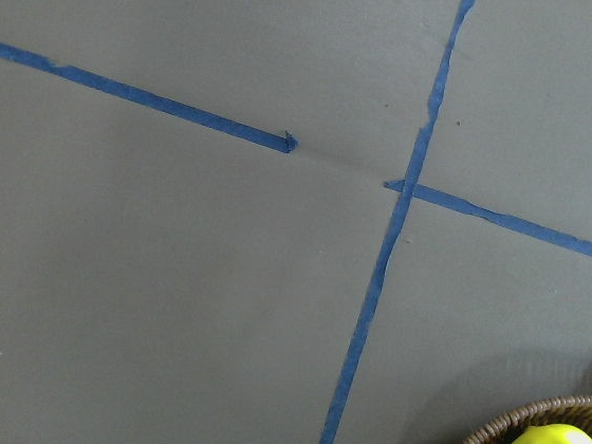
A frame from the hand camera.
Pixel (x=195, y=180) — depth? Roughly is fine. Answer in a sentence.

The distance from the camera to pixel (x=195, y=180) comes out to 34 cm.

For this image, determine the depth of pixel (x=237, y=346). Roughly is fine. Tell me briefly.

Measured from the camera, pixel (x=237, y=346) is 35 cm away.

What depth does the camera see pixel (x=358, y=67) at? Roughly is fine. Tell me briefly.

Along the camera's viewing axis, pixel (x=358, y=67) is 35 cm out.

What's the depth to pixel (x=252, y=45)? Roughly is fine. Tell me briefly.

The distance between the lens and pixel (x=252, y=45) is 35 cm.

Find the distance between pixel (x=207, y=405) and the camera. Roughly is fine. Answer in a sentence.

Seen from the camera, pixel (x=207, y=405) lies at a depth of 34 cm.

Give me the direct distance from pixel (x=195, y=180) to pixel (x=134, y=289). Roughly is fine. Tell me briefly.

As the crow flies, pixel (x=195, y=180) to pixel (x=134, y=289) is 9 cm.

